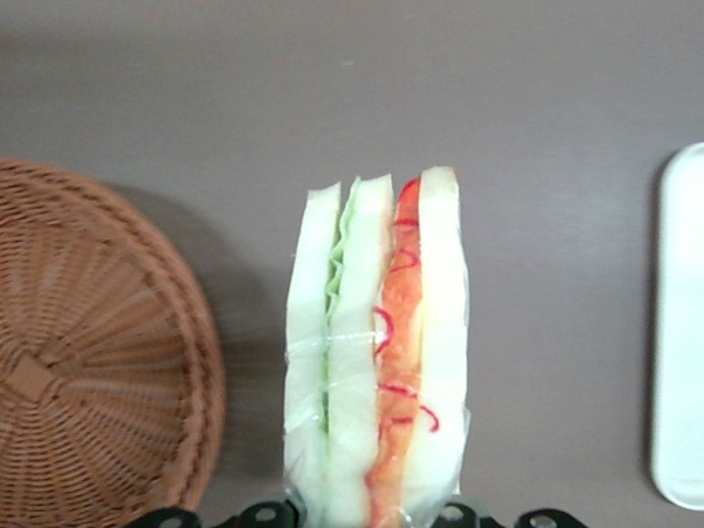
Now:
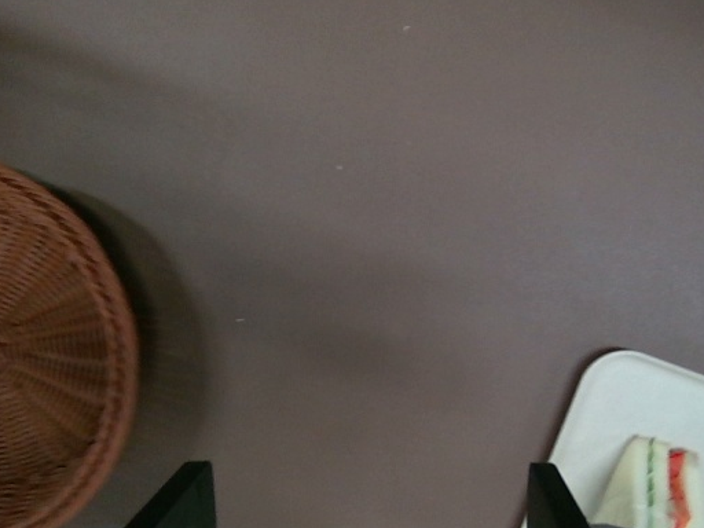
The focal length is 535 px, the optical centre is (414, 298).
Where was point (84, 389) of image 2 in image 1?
[156, 382]
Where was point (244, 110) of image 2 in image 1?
[231, 39]
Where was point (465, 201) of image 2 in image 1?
[485, 57]
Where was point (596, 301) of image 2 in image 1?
[646, 114]
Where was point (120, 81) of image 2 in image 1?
[90, 51]
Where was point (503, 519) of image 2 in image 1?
[631, 364]
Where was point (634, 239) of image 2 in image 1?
[661, 41]
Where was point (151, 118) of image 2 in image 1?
[136, 79]
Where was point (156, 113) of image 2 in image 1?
[139, 72]
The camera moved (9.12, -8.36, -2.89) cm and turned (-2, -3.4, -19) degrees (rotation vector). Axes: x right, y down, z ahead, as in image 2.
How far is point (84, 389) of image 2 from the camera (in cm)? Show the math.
Same point in image 1: (156, 382)
Lens distortion: small
Without the rotation = (156, 382) rotated by (2, 3.4, 19) degrees = (184, 281)
Disparity in y = 281 - 389 = -108 px
Pixels from centre = 281 - 298 = -17 px
Depth = (focal length * move down - pixels from centre * move ahead) / disparity = (535 * (-8.36) - (-17) * (-2.89)) / (-108) = (-4472.6 - 49.13) / (-108) = -4521.73 / (-108) = 41.9 cm
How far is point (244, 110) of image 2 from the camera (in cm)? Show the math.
Same point in image 1: (231, 39)
Lens distortion: small
Without the rotation = (231, 39) rotated by (2, 3.4, 19) degrees = (359, -21)
Disparity in y = -21 - 110 = -131 px
Pixels from centre = -21 - 298 = -319 px
Depth = (focal length * move down - pixels from centre * move ahead) / disparity = (535 * (-8.36) - (-319) * (-2.89)) / (-131) = (-4472.6 - 921.91) / (-131) = -5394.51 / (-131) = 41.2 cm
